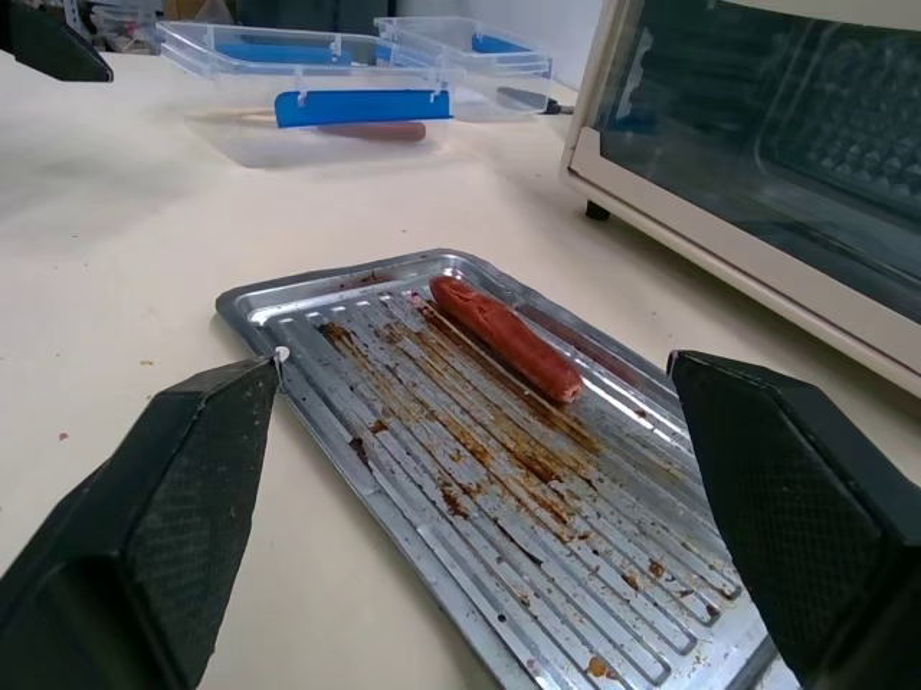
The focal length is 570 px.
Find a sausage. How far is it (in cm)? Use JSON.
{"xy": [502, 337], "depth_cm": 25.4}
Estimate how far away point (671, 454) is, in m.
0.224
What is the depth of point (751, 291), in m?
0.310
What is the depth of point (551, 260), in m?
0.368
